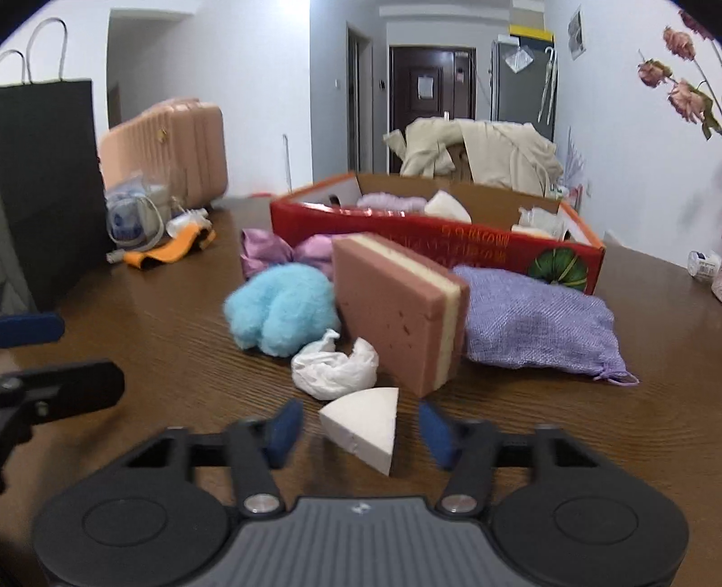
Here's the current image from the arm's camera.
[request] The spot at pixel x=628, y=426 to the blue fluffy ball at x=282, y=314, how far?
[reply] 9.9 inches
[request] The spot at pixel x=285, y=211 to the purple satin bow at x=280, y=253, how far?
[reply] 2.4 inches
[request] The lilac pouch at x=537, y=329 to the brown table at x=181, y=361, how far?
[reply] 10.1 inches
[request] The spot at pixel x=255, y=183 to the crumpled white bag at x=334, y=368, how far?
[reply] 124.9 inches
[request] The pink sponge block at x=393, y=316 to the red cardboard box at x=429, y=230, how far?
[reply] 4.8 inches
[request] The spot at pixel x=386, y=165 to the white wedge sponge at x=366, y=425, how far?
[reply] 191.8 inches
